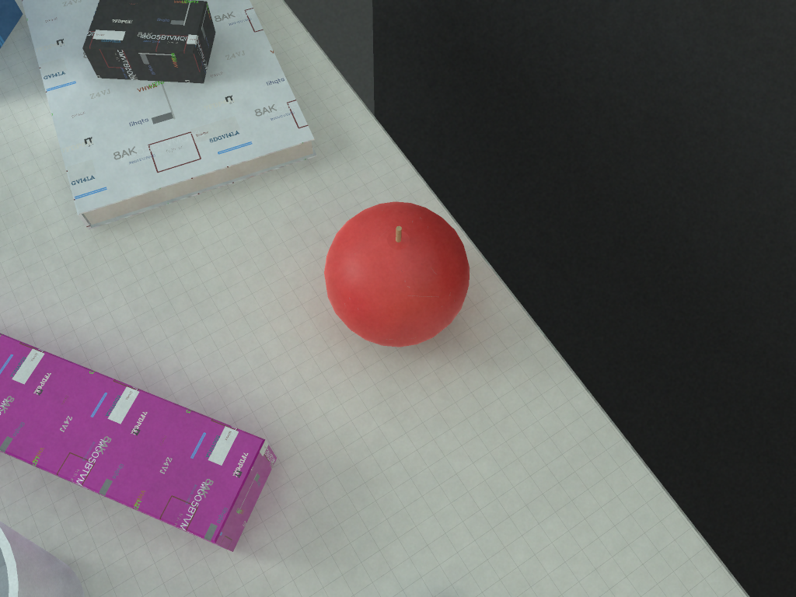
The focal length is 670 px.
1. Is distance camera to the surface at <19, 392> smaller than 21 inches?
Options: No | Yes
Yes
2. Depth to the surface at <134, 89>, please.
Options: 16.2 inches | 11.0 inches
16.2 inches
3. What is the distance between the camera and the box at pixel <151, 40>?
Options: 15.6 inches | 24.7 inches
15.6 inches
4. Checking: how far is the surface at <213, 452> from my camera right now?
Options: 3.8 inches | 2.2 inches | 6.7 inches | 11.6 inches
11.6 inches
5. depth from camera for the surface at <315, 518>
Options: 4.0 inches | 2.3 inches | 7.1 inches | 12.6 inches
12.6 inches
6. Quick one: depth of the surface at <274, 512>?
Options: 7.1 inches | 2.2 inches | 12.6 inches | 4.0 inches
12.6 inches
